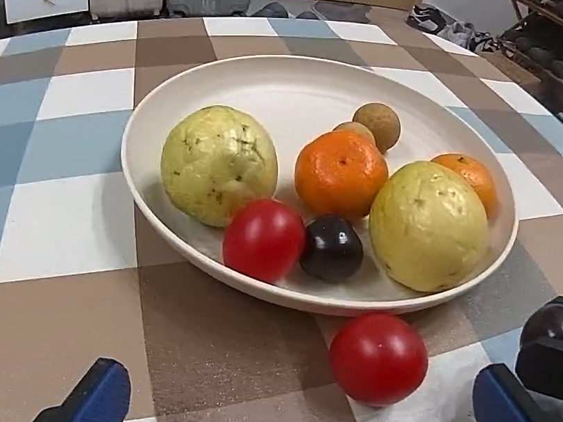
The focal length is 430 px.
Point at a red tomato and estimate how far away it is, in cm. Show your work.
Location: (379, 359)
Edges: (345, 392), (410, 326)
Apparent size = √((410 − 345)² + (392 − 326)²) = 93 px
Real size ≈ 2.9 cm
Distance from the camera = focal length × real size / apparent size = 430 × 2.9 / 93 = 13.4 cm
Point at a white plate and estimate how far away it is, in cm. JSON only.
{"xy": [297, 95], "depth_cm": 27.0}
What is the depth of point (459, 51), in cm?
44.5
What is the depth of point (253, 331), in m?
0.156
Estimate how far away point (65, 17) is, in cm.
133.7
